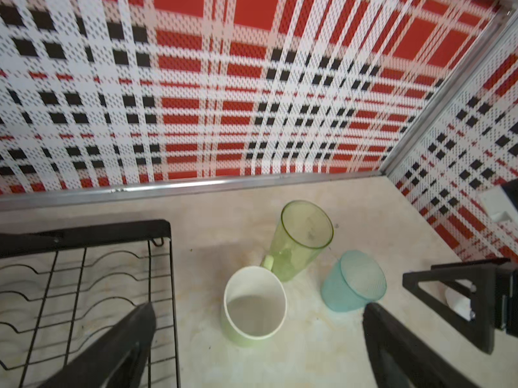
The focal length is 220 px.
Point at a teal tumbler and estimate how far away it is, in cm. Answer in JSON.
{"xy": [351, 291], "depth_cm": 32.4}
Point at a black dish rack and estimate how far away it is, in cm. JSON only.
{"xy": [47, 307], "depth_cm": 29.3}
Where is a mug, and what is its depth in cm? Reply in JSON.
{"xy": [261, 291], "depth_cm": 34.2}
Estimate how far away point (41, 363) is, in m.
0.265
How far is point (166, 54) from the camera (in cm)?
35.1
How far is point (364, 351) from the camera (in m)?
0.364
